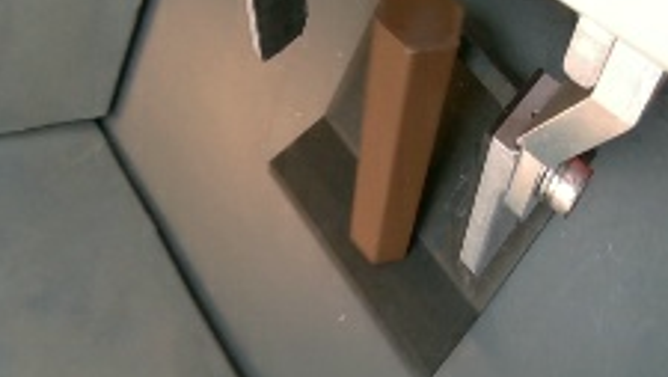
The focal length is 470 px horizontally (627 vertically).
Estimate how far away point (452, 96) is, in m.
0.229
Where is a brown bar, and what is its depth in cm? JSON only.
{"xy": [417, 25], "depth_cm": 15.6}
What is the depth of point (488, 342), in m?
0.236
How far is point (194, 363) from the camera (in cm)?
32.3
